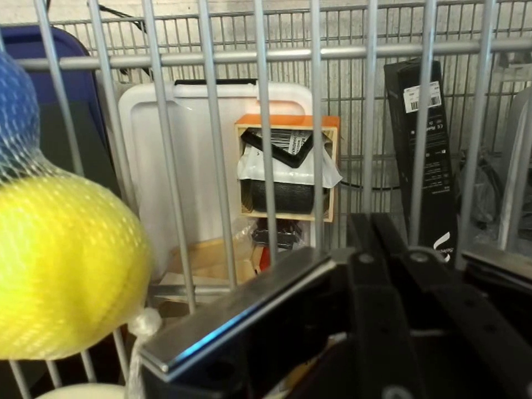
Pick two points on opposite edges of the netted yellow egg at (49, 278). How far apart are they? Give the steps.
Actual size ~ 6.3 cm
Edge pixels: (49, 172), (49, 358)
Size in pixels = 358 - 172 = 186 px
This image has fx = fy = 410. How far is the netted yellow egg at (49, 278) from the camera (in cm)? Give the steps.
Distance = focal length * actual size / size in pixels = 410 * 6.3 / 186 = 13.9 cm
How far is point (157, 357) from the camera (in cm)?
8.6
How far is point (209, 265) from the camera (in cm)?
63.4
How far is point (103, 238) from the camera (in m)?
0.135
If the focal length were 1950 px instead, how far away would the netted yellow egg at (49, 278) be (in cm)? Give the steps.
Distance = focal length * actual size / size in pixels = 1950 * 6.3 / 186 = 66.0 cm
